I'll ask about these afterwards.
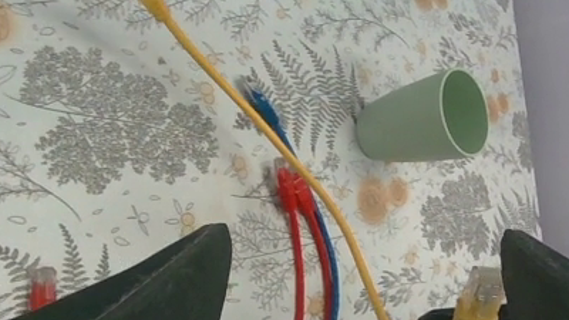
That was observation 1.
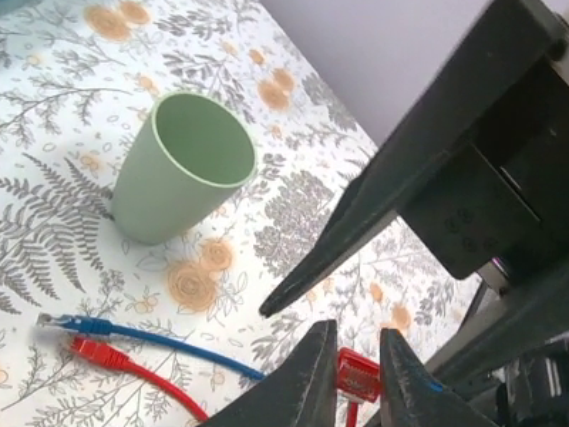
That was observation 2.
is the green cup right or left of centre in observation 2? Left.
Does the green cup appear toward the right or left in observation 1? Right.
